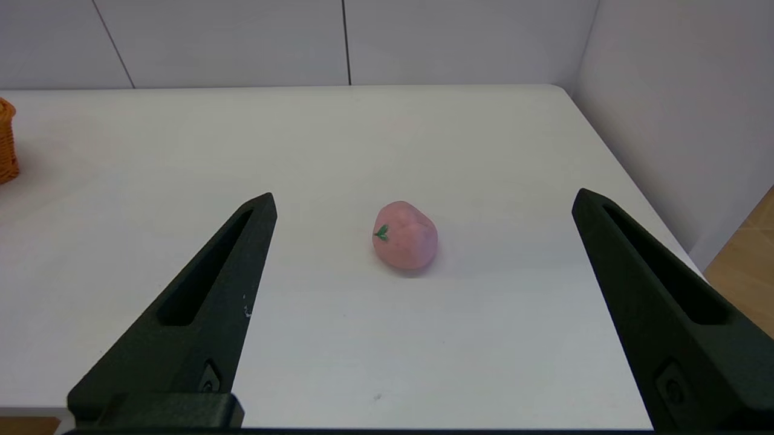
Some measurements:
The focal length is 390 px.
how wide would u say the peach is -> The width of the peach is 5.6 cm.
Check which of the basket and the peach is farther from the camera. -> Comparing the peach and the basket, the more distant object is the basket.
